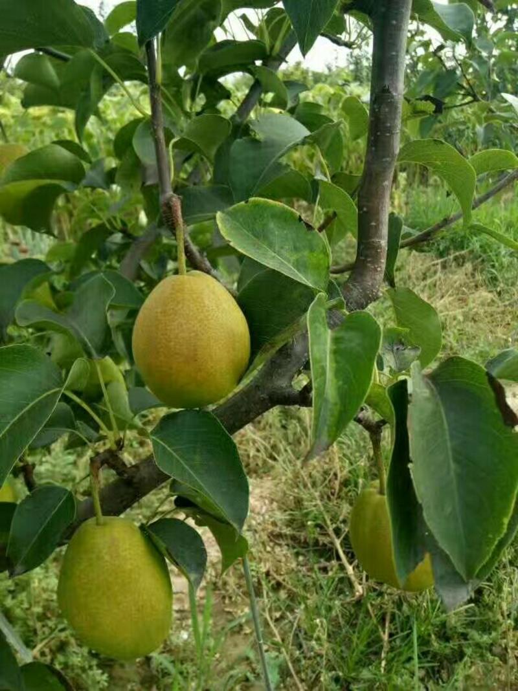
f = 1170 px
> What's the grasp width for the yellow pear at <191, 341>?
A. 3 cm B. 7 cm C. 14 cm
B. 7 cm
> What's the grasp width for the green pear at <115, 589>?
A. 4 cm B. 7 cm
B. 7 cm
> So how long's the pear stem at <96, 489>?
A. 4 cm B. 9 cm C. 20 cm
A. 4 cm
